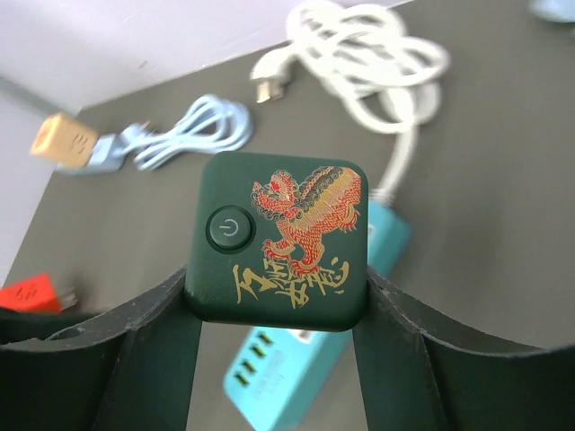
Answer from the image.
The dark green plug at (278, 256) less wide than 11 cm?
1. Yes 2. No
1.

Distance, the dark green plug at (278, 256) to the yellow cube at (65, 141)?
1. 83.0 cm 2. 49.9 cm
2.

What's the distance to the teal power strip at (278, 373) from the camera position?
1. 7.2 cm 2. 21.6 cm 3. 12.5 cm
2.

